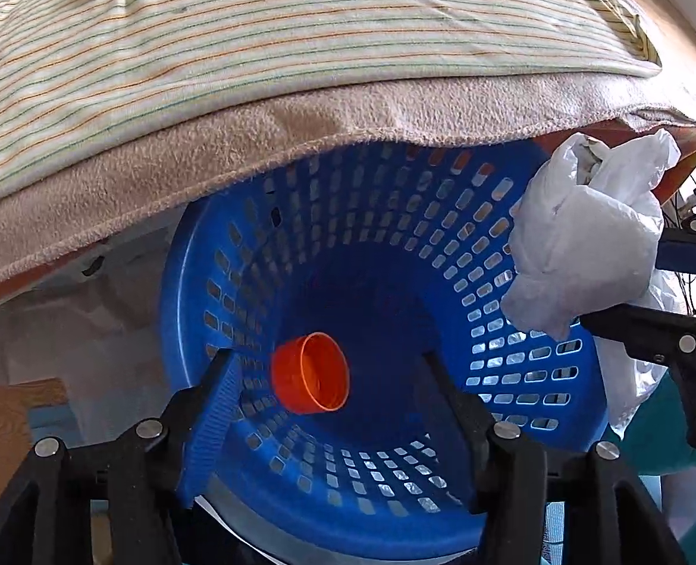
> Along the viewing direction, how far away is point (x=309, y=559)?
335mm
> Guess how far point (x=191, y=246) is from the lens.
158mm
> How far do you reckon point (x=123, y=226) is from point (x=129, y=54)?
77mm
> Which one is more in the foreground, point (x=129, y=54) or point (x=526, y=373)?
point (x=129, y=54)
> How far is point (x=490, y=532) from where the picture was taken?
52mm
